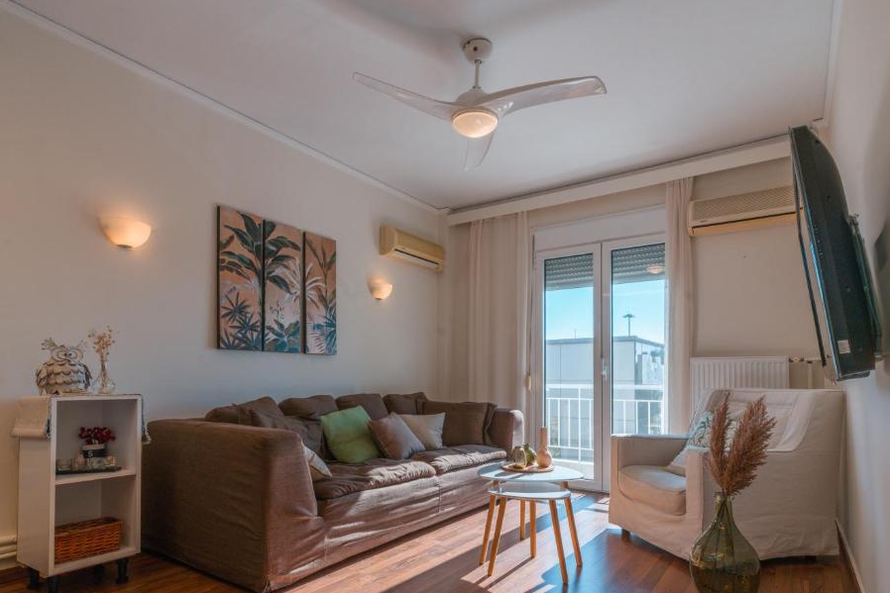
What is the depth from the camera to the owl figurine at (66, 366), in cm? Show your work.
Edges: (34, 374), (91, 374)
Physical size parallel to the image plane ≈ 26.7 cm
Size in pixels = 91 - 34 = 57 px
Focal length ≈ 540 px
Depth = focal length × physical size / size in pixels = 540 × 26.7 / 57 = 252.9 cm
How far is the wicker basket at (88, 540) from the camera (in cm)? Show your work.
Edges: (54, 545), (123, 532)
Physical size parallel to the image plane ≈ 33.2 cm
Size in pixels = √((123 - 54)² + (545 - 532)²) = 70 px
Depth = focal length × physical size / size in pixels = 540 × 33.2 / 70 = 256.1 cm
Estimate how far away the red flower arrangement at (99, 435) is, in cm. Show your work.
Edges: (78, 435), (114, 434)
Physical size parallel to the image plane ≈ 18.6 cm
Size in pixels = √((114 - 78)² + (435 - 434)²) = 36 px
Depth = focal length × physical size / size in pixels = 540 × 18.6 / 36 = 279.0 cm
